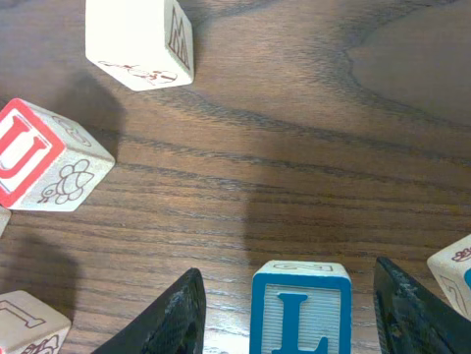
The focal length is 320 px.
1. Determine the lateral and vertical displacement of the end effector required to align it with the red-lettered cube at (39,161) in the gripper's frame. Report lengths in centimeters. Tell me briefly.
It's 8.4 centimeters left and 2.9 centimeters up.
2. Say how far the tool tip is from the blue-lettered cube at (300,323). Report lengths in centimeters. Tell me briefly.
It measures 1.4 centimeters.
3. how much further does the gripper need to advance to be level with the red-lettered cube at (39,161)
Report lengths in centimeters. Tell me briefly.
Approx. 3.0 centimeters.
